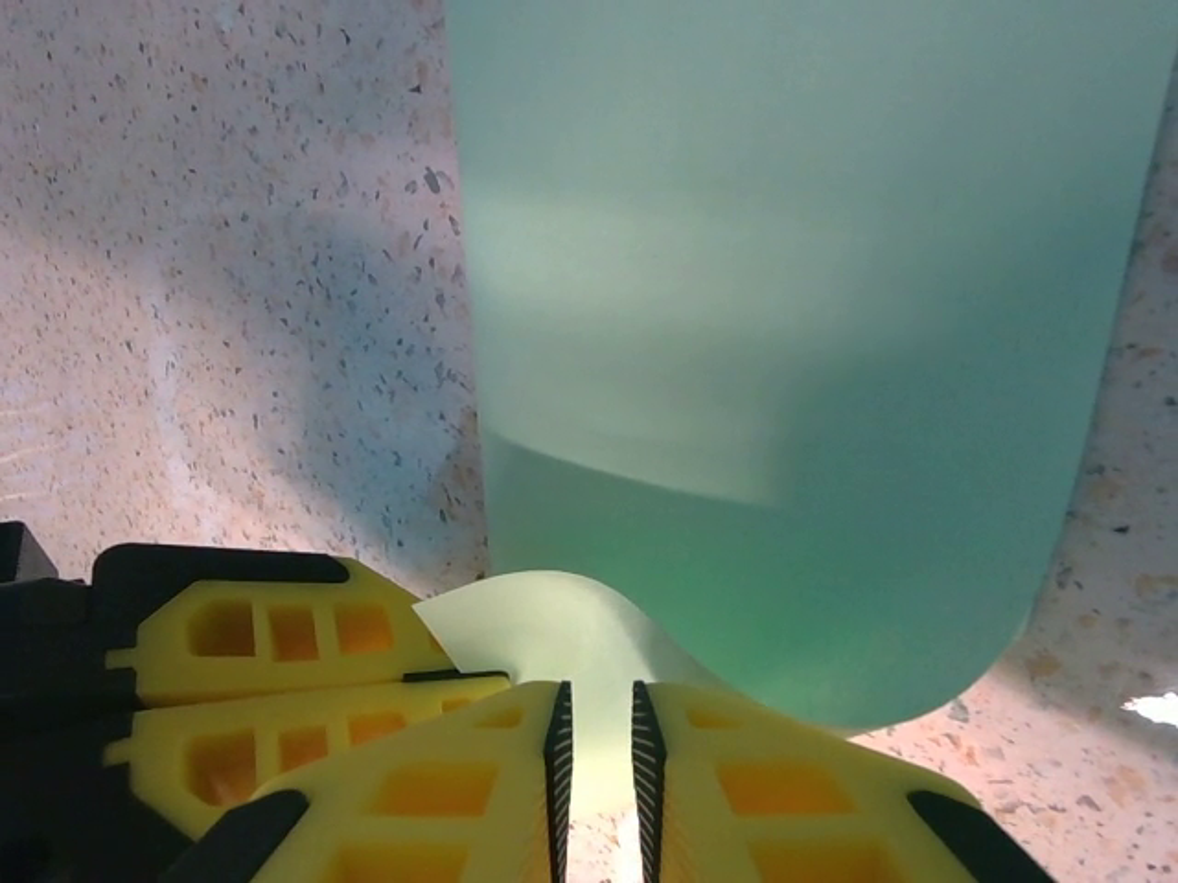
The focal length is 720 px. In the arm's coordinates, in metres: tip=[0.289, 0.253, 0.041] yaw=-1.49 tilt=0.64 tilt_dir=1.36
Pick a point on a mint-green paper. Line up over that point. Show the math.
Mint-green paper: at (799, 247)
Spot straight below the gripper: (723, 607)
Offset right in the image ~ 0.010 m
Offset up in the image ~ 0.058 m
Image right, in the arm's axes = (cos(yaw), sin(yaw)) = (cos(-1.49), sin(-1.49)) = (0.081, -0.997)
Image up, in the arm's axes = (-sin(yaw), cos(yaw)) = (0.997, 0.081)
Move = offset right * image right + offset up * image up = 0.010 * (0.081, -0.997) + 0.058 * (0.997, 0.081) = (0.059, -0.005) m
Target = tip + move = (0.289, 0.253) + (0.059, -0.005) = (0.348, 0.248) m
Length of the move = sqrt(0.059**2 + (-0.005)**2) = 0.059 m
Lined up before moving (within 0.02 m)? 0.059 >= 0.02, so no
